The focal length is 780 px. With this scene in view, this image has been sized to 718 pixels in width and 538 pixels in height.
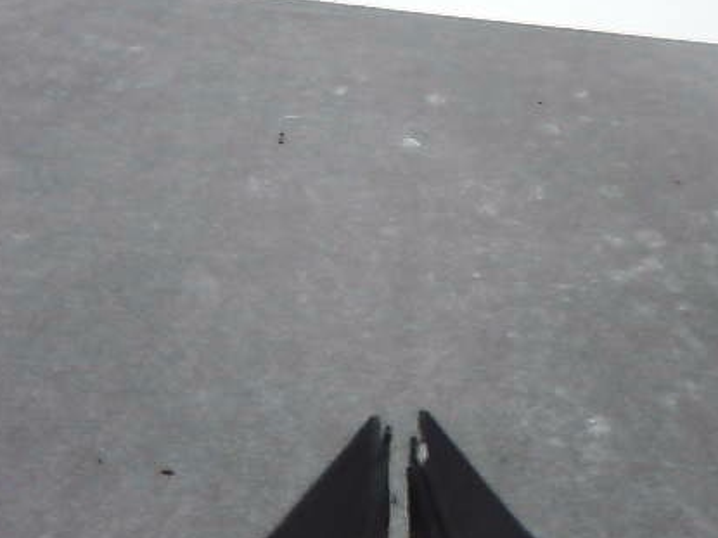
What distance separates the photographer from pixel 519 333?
33.2 centimetres

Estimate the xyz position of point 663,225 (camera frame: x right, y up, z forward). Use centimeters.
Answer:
(16.6, 2.4, 42.0)

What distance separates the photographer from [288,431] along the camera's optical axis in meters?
0.276

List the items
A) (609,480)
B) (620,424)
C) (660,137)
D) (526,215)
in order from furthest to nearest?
(660,137) > (526,215) > (620,424) > (609,480)

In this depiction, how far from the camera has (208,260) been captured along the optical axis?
357mm

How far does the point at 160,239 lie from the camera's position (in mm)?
368

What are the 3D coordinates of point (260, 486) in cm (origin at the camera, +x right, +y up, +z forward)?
(-3.1, -7.0, 25.6)

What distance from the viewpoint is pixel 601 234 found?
1.338 ft

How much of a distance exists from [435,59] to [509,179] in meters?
0.194

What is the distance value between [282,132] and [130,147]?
0.088 metres

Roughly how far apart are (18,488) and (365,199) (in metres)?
0.224

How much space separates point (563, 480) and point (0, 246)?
0.255 m

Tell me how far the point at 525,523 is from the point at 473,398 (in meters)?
0.056

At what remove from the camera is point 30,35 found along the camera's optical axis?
56.5cm

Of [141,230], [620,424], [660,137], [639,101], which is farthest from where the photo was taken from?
[639,101]

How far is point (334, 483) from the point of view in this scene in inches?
3.98

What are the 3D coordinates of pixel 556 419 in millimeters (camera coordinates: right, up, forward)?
(74, -56, 292)

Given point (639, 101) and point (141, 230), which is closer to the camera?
point (141, 230)

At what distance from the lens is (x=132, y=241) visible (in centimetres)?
36.4

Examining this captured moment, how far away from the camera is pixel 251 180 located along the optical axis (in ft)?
1.382

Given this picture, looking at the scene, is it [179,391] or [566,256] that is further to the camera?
[566,256]

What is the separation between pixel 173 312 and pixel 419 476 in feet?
0.778

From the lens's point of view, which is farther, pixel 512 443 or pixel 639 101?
pixel 639 101
